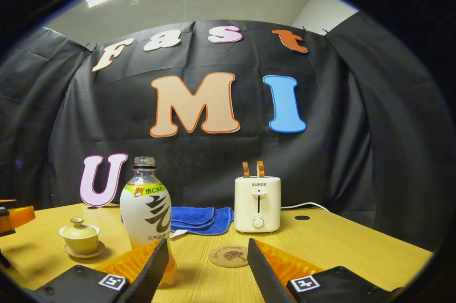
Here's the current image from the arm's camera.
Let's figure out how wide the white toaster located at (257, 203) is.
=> around 12.4 cm
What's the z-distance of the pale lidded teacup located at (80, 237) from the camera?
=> around 20.3 cm
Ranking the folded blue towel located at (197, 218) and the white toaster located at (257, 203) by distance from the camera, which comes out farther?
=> the folded blue towel
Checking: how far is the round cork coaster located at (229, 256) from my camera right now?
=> around 29.8 cm
